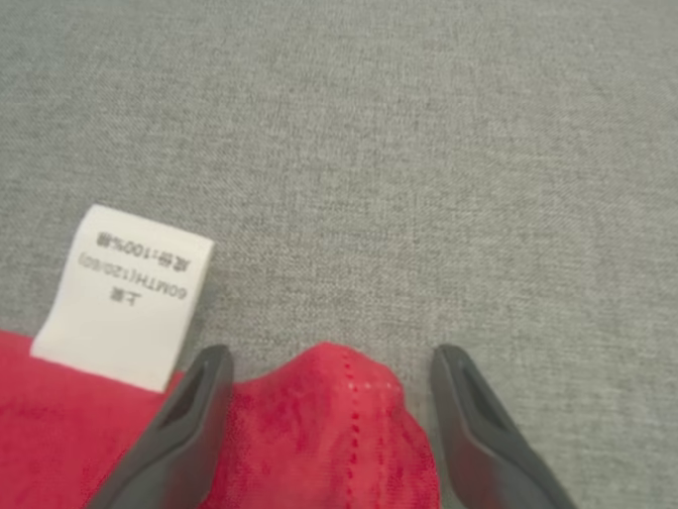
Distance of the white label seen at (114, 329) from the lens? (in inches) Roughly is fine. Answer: Estimated at 4 inches.
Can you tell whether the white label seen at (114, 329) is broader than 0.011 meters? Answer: Yes
